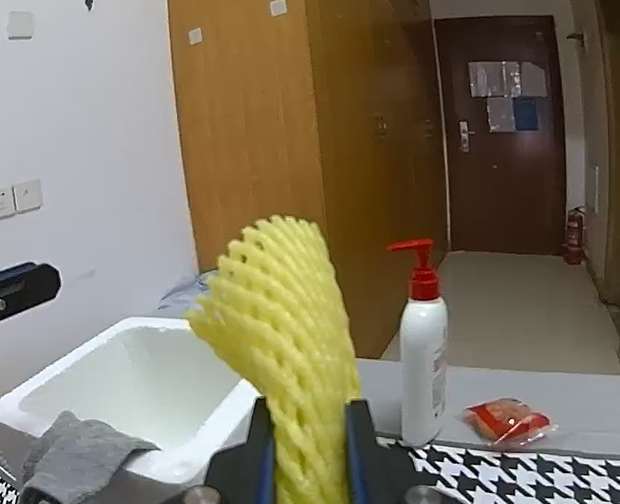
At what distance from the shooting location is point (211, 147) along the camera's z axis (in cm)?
164.3

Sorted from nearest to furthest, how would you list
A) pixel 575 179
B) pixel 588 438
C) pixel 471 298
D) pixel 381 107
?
1. pixel 588 438
2. pixel 381 107
3. pixel 471 298
4. pixel 575 179

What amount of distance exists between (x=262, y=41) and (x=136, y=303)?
1.017 meters

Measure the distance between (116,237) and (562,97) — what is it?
340.5 cm

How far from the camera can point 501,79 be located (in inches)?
130.04

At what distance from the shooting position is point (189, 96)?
1.628m

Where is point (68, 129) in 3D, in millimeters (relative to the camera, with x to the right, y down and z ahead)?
(-743, -397, 1228)

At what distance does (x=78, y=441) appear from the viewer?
0.615ft

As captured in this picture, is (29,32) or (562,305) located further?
(562,305)

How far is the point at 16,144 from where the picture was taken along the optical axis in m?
1.065

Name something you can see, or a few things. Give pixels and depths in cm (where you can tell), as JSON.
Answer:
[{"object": "white foam box", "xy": [178, 469], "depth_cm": 17.9}, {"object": "yellow foam fruit net", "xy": [295, 385]}, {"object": "red packet", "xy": [509, 418], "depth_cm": 39.0}, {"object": "houndstooth-covered table", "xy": [568, 488], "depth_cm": 30.6}, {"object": "red-pump lotion bottle", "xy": [425, 362], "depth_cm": 38.3}, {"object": "grey sock", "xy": [82, 455], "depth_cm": 17.9}]

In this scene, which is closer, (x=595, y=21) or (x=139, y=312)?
(x=139, y=312)

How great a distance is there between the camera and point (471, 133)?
3538 mm

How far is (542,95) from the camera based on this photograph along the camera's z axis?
3.188m

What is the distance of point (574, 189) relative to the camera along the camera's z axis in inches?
128.31

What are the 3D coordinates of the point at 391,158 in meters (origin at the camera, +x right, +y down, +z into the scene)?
(0.405, -0.477, 2.222)

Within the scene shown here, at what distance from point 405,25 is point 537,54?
1369 millimetres

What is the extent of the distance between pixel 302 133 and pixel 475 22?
2.745m
